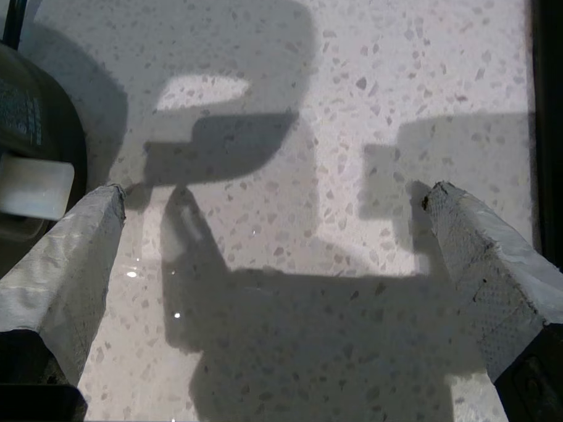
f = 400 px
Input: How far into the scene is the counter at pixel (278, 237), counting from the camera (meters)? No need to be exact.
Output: Close to 0.15 meters.
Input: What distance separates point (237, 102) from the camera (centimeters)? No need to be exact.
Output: Somewhere near 16 centimeters.
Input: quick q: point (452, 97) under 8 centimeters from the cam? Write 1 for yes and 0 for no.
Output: 0
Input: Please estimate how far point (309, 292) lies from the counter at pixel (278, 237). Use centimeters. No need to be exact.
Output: The distance is about 2 centimeters.
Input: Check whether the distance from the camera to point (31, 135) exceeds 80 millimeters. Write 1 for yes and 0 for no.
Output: 1
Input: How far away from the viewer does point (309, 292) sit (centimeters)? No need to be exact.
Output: Roughly 14 centimeters from the viewpoint.
